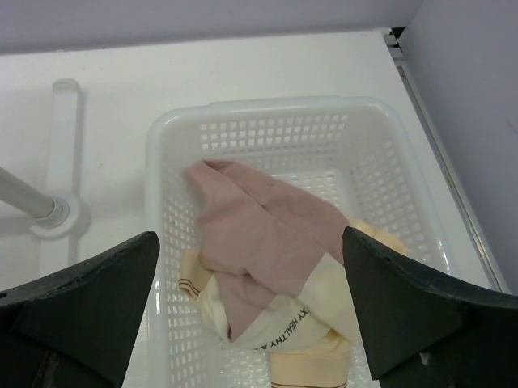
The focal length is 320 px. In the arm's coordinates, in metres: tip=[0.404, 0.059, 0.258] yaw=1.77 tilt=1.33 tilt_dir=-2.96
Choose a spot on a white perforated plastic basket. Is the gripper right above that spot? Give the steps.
White perforated plastic basket: pixel (344, 149)
Where the gripper would land: (241, 294)
Error right in the picture: about 0.122 m
Error up in the picture: about 0.173 m
Picture right, in the arm's axes = (cos(yaw), sin(yaw)) = (cos(1.77), sin(1.77)) = (-0.198, 0.980)
Picture up, in the arm's axes = (-sin(yaw), cos(yaw)) = (-0.980, -0.198)
Move = error right * picture right + error up * picture up = 0.122 * (-0.198, 0.980) + 0.173 * (-0.980, -0.198) = (-0.194, 0.085) m
Target = tip + move = (0.404, 0.059) + (-0.194, 0.085) = (0.210, 0.144) m
Length of the move = sqrt((-0.194)^2 + 0.085^2) = 0.212 m
Lined up (within 0.02 m)? 0.212 >= 0.02, so no
